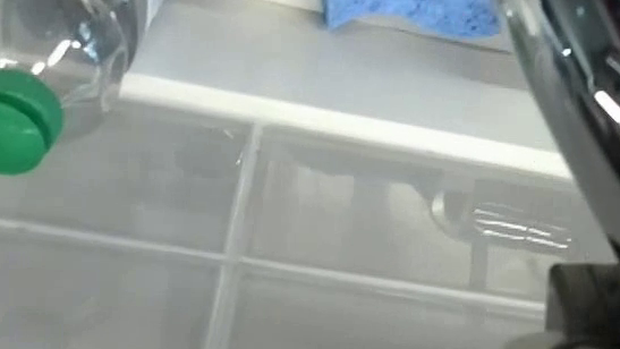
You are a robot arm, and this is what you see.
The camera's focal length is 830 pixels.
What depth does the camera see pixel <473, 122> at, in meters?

Depth: 0.443 m.

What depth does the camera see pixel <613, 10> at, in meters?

Depth: 0.142 m.

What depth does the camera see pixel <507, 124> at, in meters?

Depth: 0.446 m.

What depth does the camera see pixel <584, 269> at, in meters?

Depth: 0.156 m.

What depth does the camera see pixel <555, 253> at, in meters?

Depth: 0.395 m.

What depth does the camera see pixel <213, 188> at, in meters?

Depth: 0.390 m.

